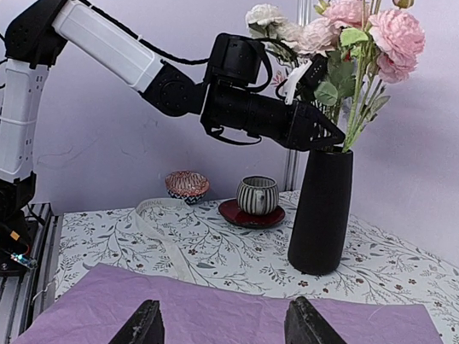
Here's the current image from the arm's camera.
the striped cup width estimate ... 9.5 cm.
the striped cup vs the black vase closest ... The black vase.
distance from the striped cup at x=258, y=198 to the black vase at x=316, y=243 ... 20.1 cm.
